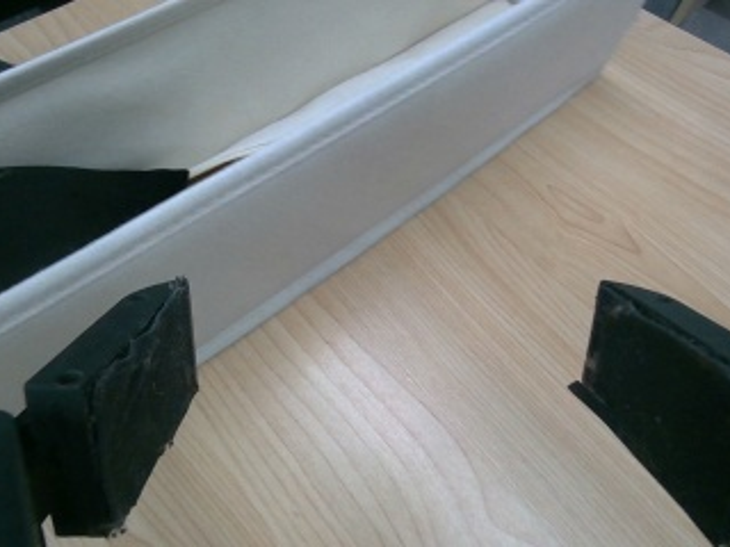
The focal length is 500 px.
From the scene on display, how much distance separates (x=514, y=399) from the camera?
0.231 metres

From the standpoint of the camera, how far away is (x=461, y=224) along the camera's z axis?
10.93 inches

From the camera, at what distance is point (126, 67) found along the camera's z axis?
0.211 m

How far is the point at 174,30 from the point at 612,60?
290mm

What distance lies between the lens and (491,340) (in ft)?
0.803

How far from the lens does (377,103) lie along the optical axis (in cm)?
18.5

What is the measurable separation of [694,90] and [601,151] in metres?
0.093

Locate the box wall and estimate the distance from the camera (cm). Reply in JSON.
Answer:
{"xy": [318, 201], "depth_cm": 20.6}

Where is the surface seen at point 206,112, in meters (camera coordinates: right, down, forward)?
(-0.084, -0.085, 0.257)

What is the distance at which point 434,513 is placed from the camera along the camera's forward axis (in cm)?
20.6

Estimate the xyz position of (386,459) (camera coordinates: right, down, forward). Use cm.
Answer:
(0.9, 8.1, 21.6)

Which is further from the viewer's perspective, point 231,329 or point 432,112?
point 231,329

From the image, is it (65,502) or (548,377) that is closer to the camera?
(65,502)

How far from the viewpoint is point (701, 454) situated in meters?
0.074

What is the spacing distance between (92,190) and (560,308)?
231 millimetres

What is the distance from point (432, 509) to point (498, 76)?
19.5cm

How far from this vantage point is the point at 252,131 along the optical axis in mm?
289

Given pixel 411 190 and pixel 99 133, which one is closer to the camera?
pixel 99 133
